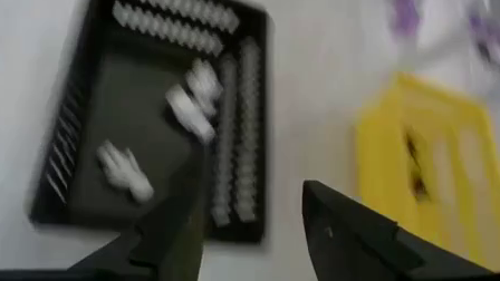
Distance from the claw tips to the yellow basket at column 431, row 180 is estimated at 28.0 cm.
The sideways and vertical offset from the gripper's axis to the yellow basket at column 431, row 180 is 17.8 cm to the right and 9.5 cm down.
